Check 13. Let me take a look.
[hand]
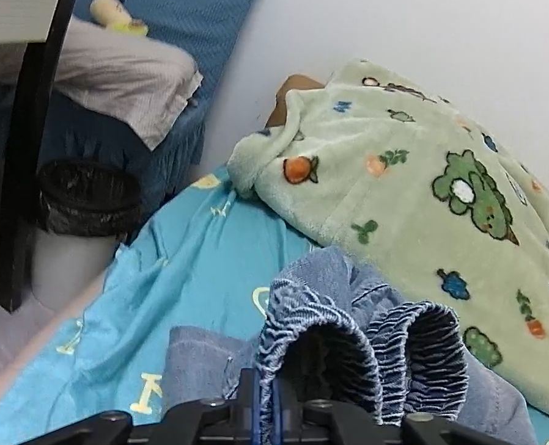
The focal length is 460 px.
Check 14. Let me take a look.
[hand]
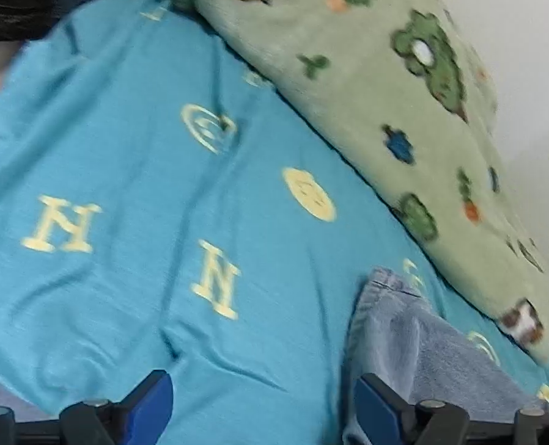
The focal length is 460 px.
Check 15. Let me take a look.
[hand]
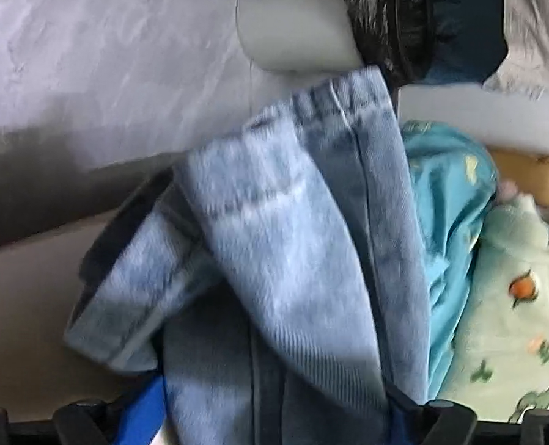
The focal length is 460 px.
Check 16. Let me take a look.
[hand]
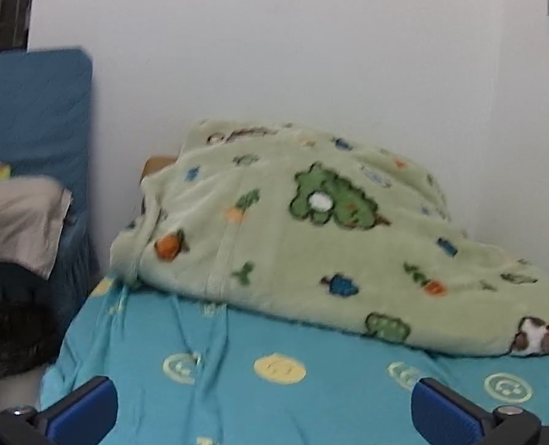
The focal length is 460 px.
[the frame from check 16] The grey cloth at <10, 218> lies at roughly 0.812 m from the camera.
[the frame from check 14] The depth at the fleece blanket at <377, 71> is 0.586 m.
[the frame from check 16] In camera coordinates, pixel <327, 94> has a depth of 1.275 m.
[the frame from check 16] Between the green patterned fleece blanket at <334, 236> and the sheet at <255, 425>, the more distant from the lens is the green patterned fleece blanket.
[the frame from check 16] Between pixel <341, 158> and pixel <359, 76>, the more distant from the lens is pixel <359, 76>.
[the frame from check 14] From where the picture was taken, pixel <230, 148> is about 0.404 m away.
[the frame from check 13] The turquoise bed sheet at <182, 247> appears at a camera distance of 0.498 m.
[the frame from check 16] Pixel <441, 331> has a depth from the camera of 0.654 m.
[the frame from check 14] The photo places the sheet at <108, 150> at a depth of 0.304 m.
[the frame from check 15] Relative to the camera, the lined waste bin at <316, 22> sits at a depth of 0.603 m.
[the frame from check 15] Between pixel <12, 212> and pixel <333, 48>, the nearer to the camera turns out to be pixel <12, 212>.
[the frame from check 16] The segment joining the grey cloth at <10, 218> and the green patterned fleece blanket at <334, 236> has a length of 0.638 m.
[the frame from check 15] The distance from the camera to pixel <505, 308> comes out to 0.563 m.
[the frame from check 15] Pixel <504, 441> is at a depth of 0.084 m.
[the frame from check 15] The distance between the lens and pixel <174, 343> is 0.134 m.
